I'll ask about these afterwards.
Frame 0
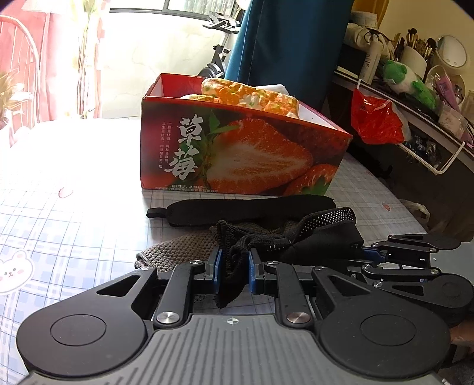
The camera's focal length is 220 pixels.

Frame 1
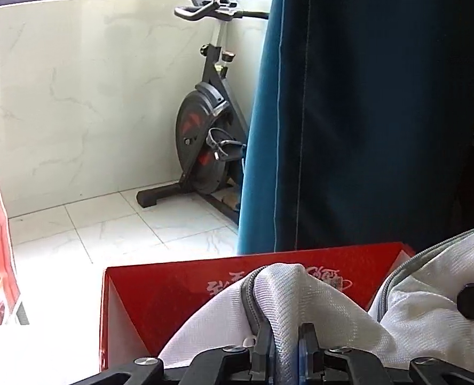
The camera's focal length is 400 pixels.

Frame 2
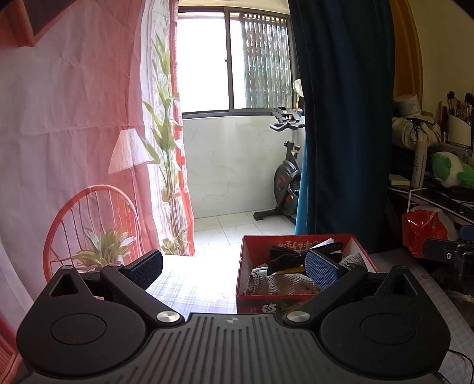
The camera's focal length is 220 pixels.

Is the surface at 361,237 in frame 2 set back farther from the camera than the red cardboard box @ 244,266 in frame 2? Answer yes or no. Yes.
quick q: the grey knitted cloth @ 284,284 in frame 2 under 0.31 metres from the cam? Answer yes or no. No.
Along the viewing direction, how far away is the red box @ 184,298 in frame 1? 0.361 metres.
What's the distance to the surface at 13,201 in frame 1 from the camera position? 1.748 metres.
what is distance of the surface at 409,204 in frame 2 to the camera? 0.525 metres.
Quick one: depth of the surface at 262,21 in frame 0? 0.421 metres.
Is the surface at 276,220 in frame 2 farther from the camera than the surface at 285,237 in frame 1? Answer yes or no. Yes.
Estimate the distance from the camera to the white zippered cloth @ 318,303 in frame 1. 0.142 metres.
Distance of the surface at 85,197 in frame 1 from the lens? 1.951 metres.
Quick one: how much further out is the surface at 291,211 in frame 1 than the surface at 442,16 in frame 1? 0.107 metres.
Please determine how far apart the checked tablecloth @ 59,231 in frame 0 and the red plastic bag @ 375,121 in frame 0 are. 0.648 metres.
